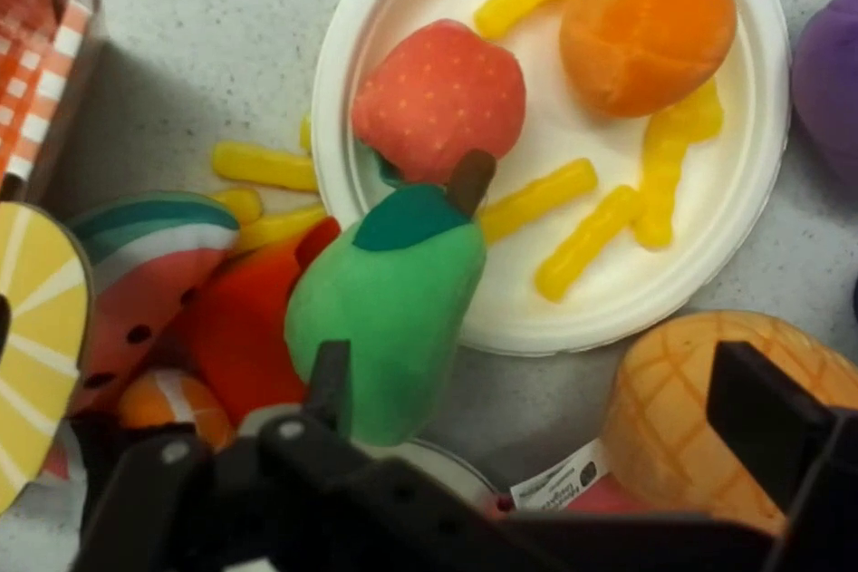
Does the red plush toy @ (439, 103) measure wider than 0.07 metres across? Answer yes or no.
No
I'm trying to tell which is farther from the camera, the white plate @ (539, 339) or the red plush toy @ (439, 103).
The white plate
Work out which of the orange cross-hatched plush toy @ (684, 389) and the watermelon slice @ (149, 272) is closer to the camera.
The watermelon slice
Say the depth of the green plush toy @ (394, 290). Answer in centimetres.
About 18.6 centimetres
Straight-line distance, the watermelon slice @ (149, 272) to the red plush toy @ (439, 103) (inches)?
About 4.0 inches
